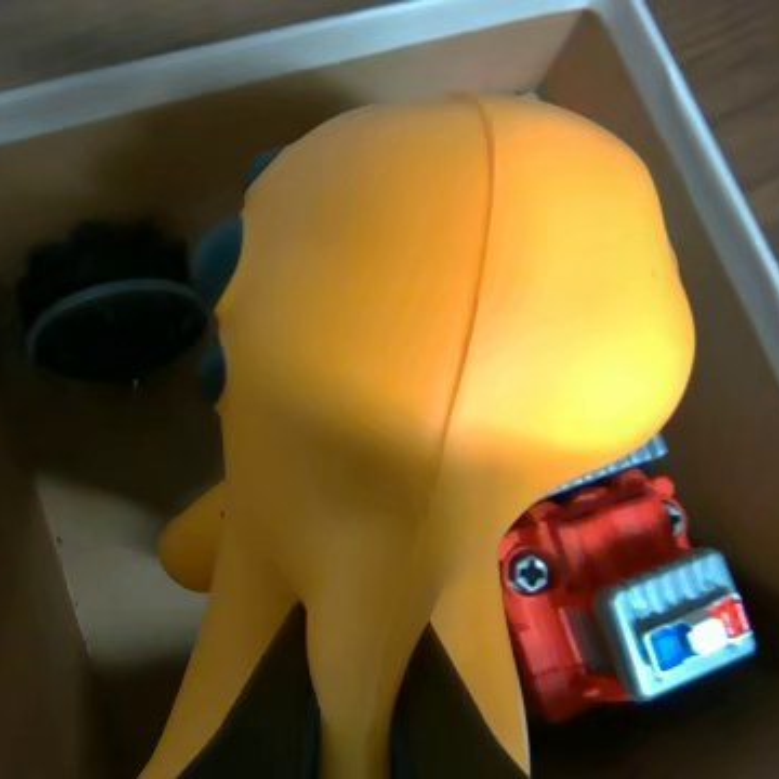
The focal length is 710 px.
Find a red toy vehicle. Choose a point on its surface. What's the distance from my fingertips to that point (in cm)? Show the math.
Where the fingertips would meet: at (339, 640), depth ≈ 9.5 cm
Red toy vehicle: at (622, 598), depth ≈ 15.5 cm
Forward = object depth − fingertip depth = 15.5 − 9.5 = 6.0 cm
Right of the fingertips ≈ 6.2 cm
Down from the fingertips ≈ 1.2 cm
Straight-line distance = √(forward² + right² + down²) = √(6.0² + 6.2² + 1.2²) = 8.7 cm
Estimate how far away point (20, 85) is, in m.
0.25
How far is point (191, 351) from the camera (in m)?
0.23
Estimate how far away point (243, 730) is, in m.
0.06
